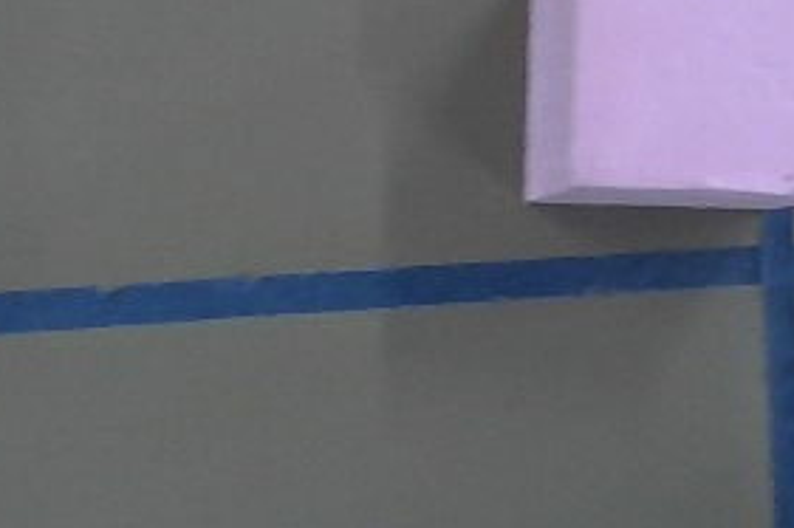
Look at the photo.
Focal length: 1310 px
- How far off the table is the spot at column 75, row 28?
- 0.000 m.
